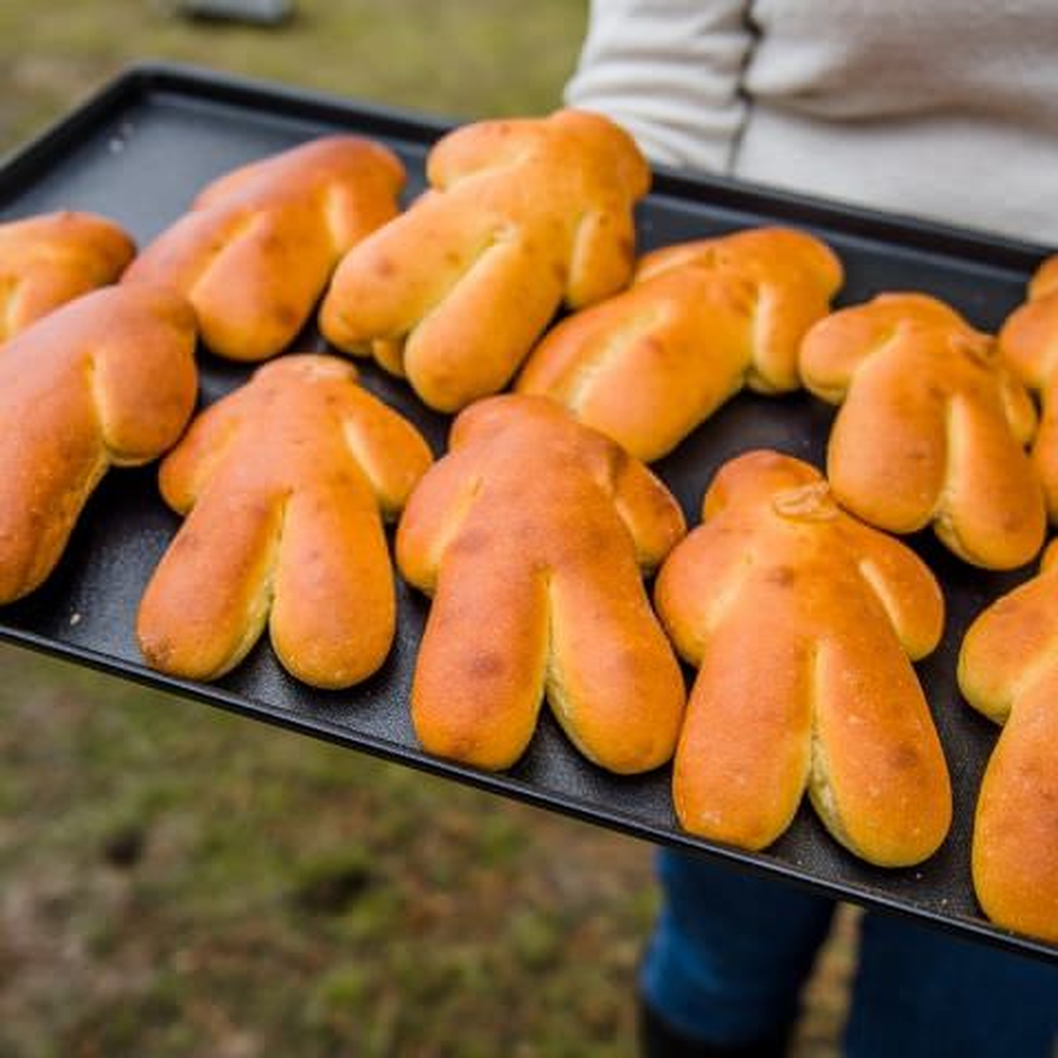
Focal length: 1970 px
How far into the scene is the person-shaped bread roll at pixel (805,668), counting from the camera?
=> 64.4 cm
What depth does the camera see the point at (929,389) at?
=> 72.9 cm
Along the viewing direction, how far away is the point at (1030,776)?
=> 62.3 cm
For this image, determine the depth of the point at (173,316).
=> 75.5 cm
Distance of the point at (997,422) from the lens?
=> 72.7 cm
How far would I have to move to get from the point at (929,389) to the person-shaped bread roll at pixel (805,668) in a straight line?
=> 14.1 cm
